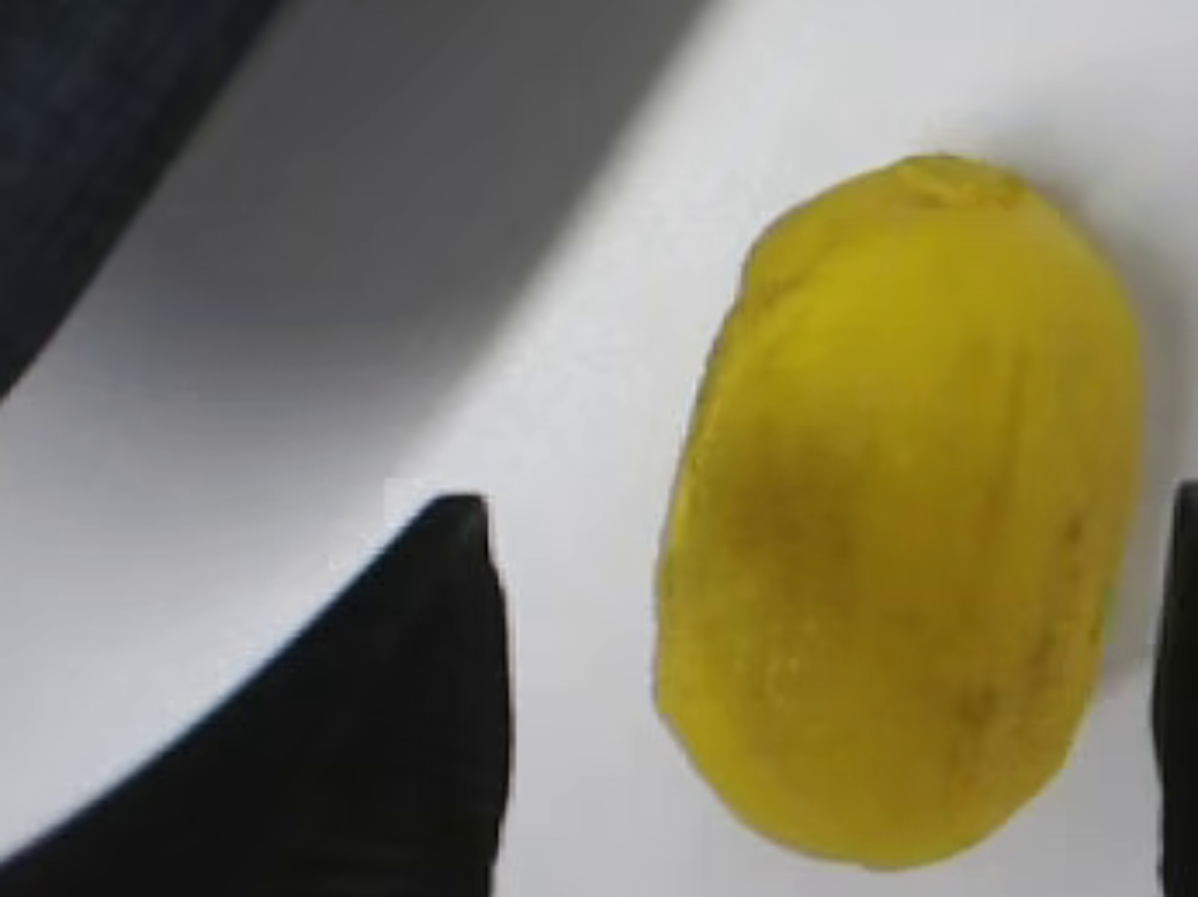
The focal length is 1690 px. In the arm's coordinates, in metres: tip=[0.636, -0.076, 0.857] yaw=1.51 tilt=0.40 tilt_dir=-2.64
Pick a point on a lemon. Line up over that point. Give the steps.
Lemon: pixel (898, 500)
Spot straight below the gripper: (889, 501)
Gap right in the image ≈ 0.001 m
Gap up in the image ≈ 0.000 m
Image right, in the arm's axes = (cos(yaw), sin(yaw)) = (cos(1.51), sin(1.51)) = (0.061, 0.998)
Image up, in the arm's axes = (-sin(yaw), cos(yaw)) = (-0.998, 0.061)
Move = gap right × image right + gap up × image up = 0.001 × (0.061, 0.998) + 0.000 × (-0.998, 0.061) = (0.000, 0.001) m
Goal = tip + move = (0.636, -0.076) + (0.000, 0.001) = (0.636, -0.075) m
Length of the move = √(0.000² + 0.001²) = 0.001 m
Lined up to begin with (within 0.02 m)? 0.001 < 0.02, so yes
